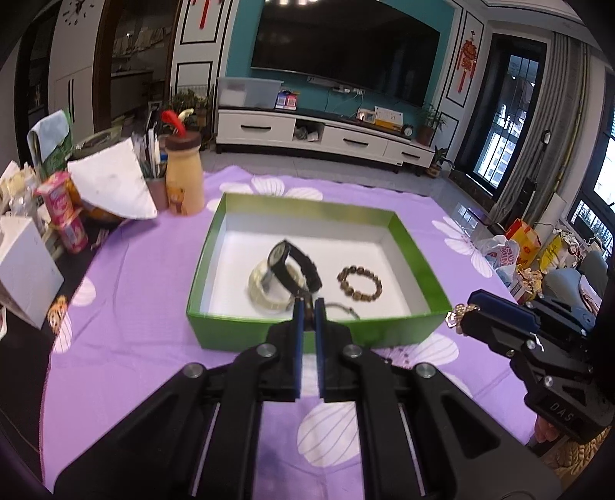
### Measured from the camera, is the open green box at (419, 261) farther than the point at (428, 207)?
No

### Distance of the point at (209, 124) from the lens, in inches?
Close to 65.1 in.

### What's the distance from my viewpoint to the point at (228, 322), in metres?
Maybe 0.181 m.

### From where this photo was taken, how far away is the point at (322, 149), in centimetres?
184.8 cm.

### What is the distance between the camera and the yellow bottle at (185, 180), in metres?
Close to 0.341 m.

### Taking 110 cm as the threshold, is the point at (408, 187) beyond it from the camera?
Yes

